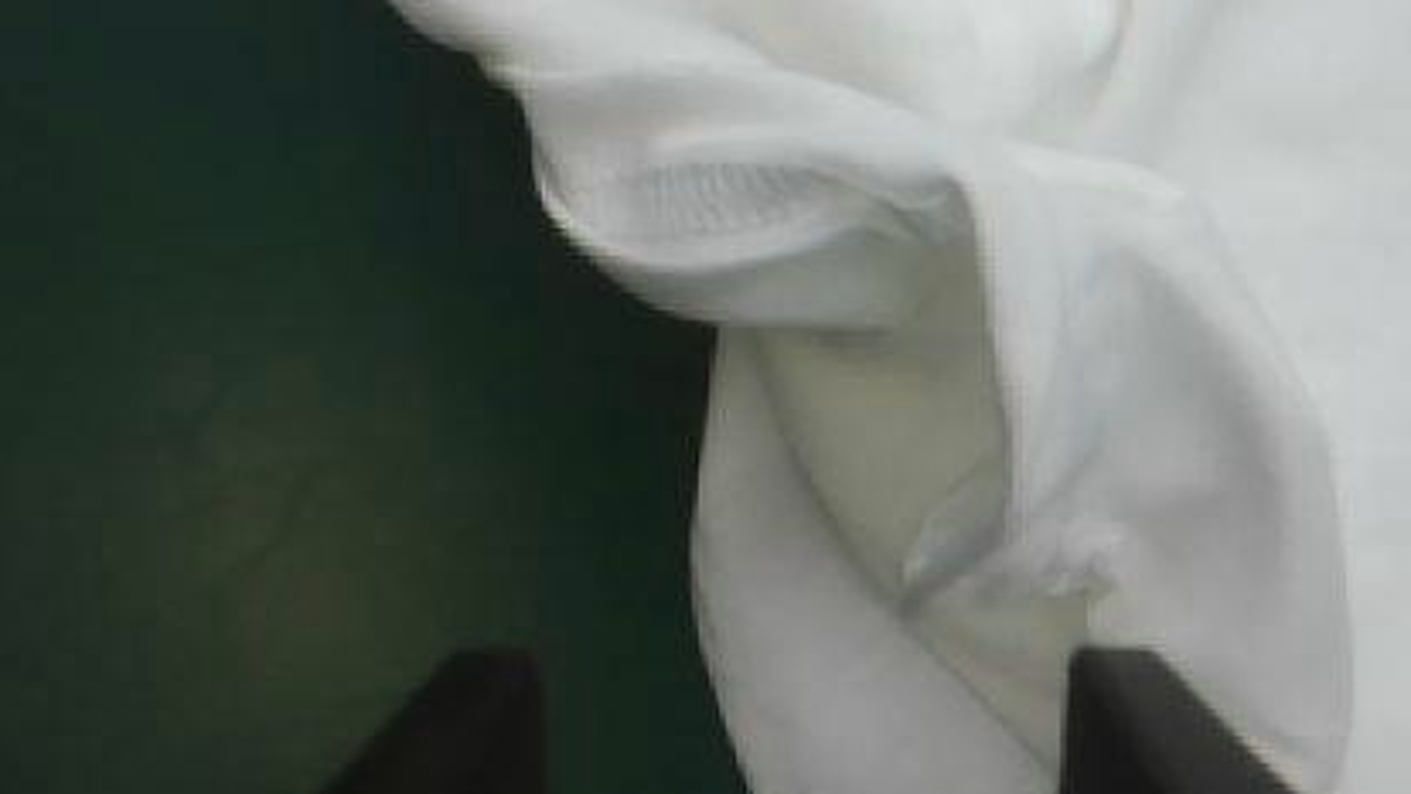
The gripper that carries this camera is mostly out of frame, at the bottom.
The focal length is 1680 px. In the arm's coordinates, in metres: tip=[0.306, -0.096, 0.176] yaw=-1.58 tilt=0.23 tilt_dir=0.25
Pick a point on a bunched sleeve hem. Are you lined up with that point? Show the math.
Bunched sleeve hem: at (748, 206)
Where the gripper would land: (847, 501)
Gap right in the picture ≈ -0.007 m
Gap up in the picture ≈ 0.038 m
Picture right, in the arm's axes = (cos(yaw), sin(yaw)) = (cos(-1.58), sin(-1.58)) = (-0.009, -1.000)
Picture up, in the arm's axes = (-sin(yaw), cos(yaw)) = (1.000, -0.009)
Move = gap right × picture right + gap up × picture up = -0.007 × (-0.009, -1.000) + 0.038 × (1.000, -0.009) = (0.038, 0.007) m
Target = tip + move = (0.306, -0.096) + (0.038, 0.007) = (0.344, -0.089) m
Distance to move = √(0.038² + 0.007²) = 0.039 m
Lined up (within 0.02 m)? 0.039 ≥ 0.02, so no
